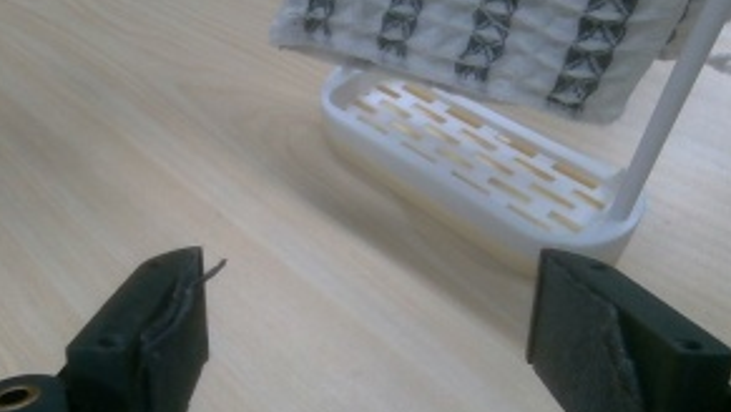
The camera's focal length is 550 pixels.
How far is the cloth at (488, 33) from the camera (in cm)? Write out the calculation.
True span ≈ 14.7 cm
Opposite edges: (272, 33), (682, 33)
Span in pixels = 682 - 272 = 410 px
Distance from the camera = focal length * true span / span in pixels = 550 * 14.7 / 410 = 19.7 cm
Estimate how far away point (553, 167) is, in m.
0.255
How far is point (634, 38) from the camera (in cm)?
16.6
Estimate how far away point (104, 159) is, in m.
0.311
